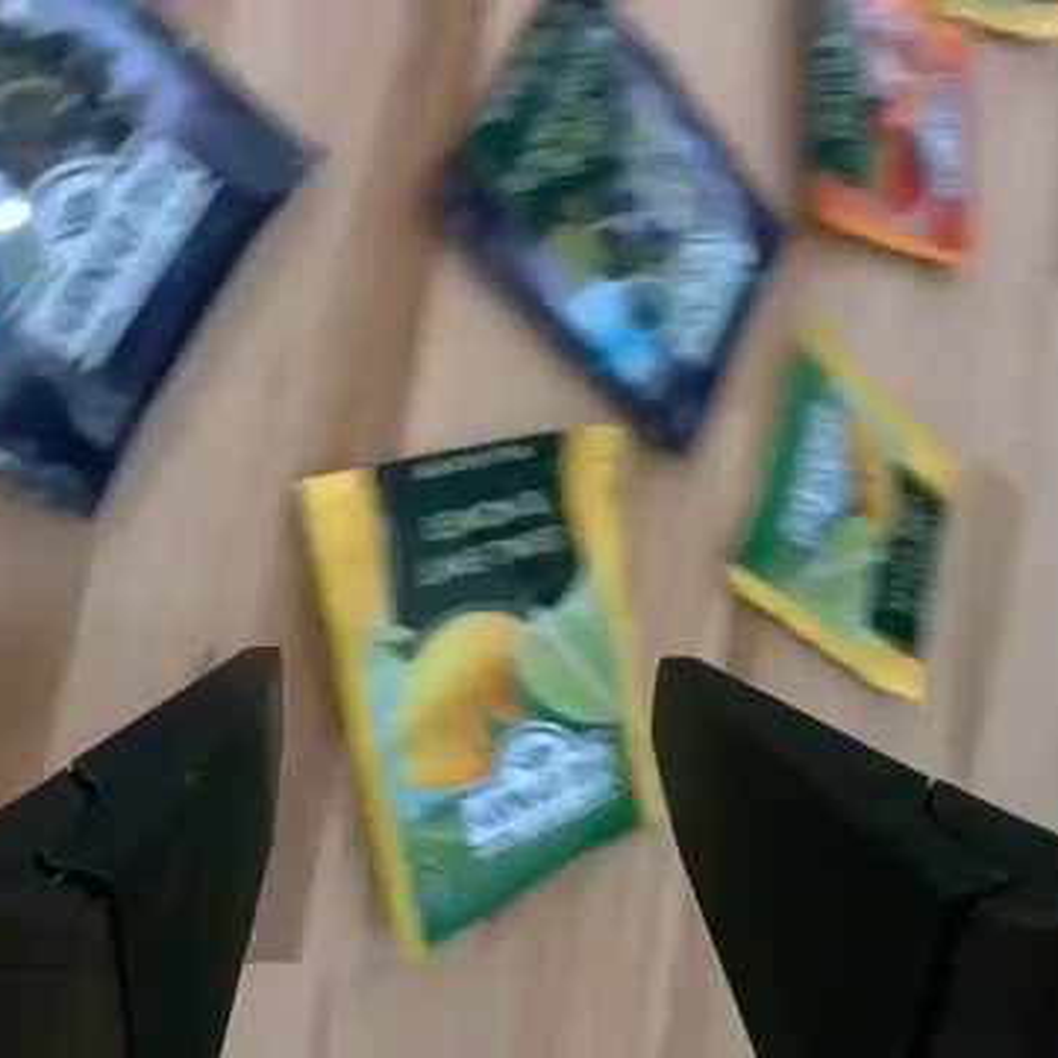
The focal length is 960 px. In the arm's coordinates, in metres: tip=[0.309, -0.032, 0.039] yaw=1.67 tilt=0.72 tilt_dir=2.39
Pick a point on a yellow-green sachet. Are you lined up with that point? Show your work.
Yellow-green sachet: at (468, 692)
Where the gripper would land if it went straight down: (330, 687)
Gap right in the picture ≈ 0.027 m
Gap up in the picture ≈ -0.003 m
Picture right, in the arm's axes = (cos(yaw), sin(yaw)) = (cos(1.67), sin(1.67)) = (-0.099, 0.995)
Picture up, in the arm's axes = (-sin(yaw), cos(yaw)) = (-0.995, -0.099)
Move = gap right × picture right + gap up × picture up = 0.027 × (-0.099, 0.995) + (-0.003) × (-0.995, -0.099) = (0.000, 0.027) m
Goal = tip + move = (0.309, -0.032) + (0.000, 0.027) = (0.309, -0.005) m
Length of the move = √(0.000² + 0.027²) = 0.027 m
Lined up (within 0.02 m)? 0.027 ≥ 0.02, so no
